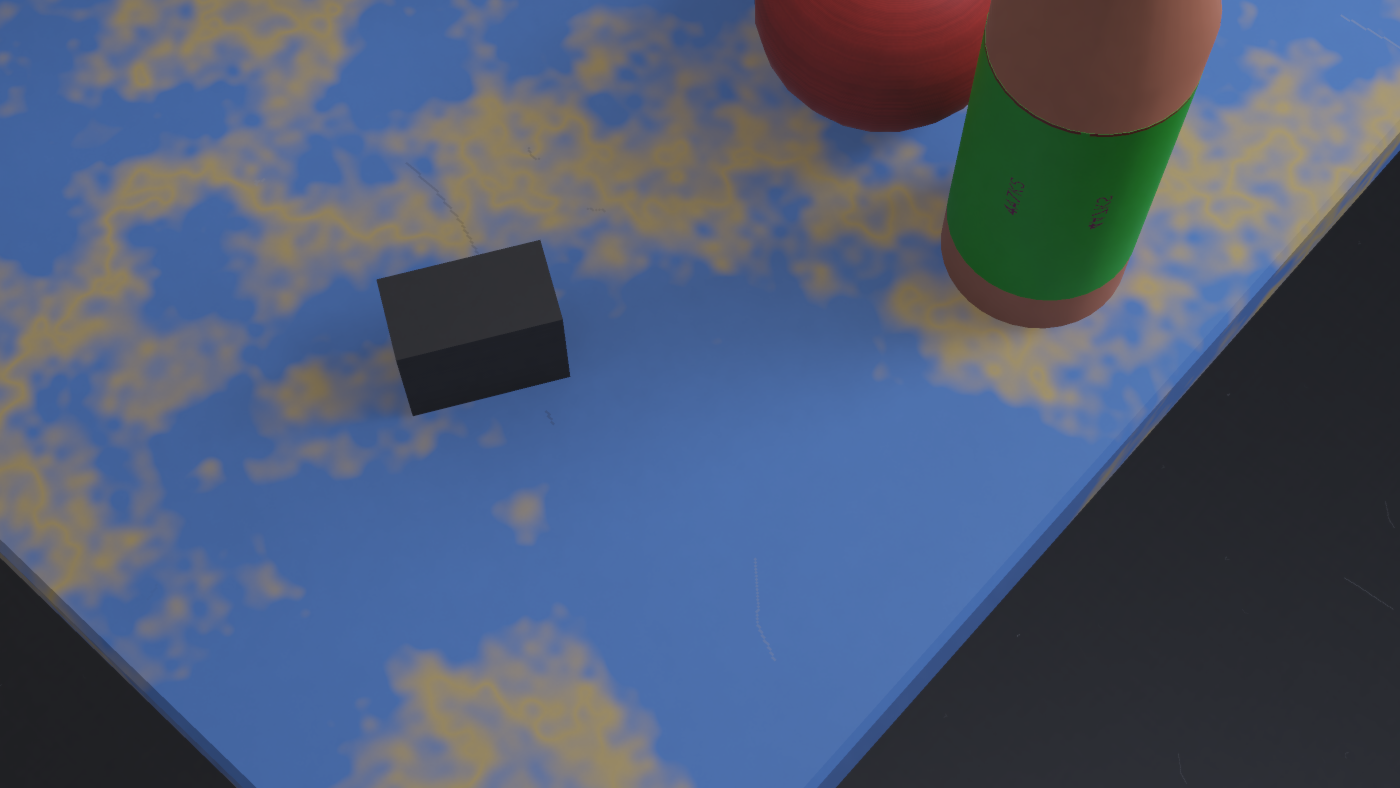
I want to know how far the block seen at (475, 327) is from point (908, 99).
A: 1.1 in
B: 0.5 in
C: 4.7 in
D: 2.3 in
Answer:
C
Judging by depth only, is point (286, 457) nearer to the viewer than point (1035, 72)?
A: No
B: Yes
Answer:
A
For this photo, is point (793, 26) or point (1308, 525) closer to the camera?
A: point (793, 26)
B: point (1308, 525)
Answer:
A
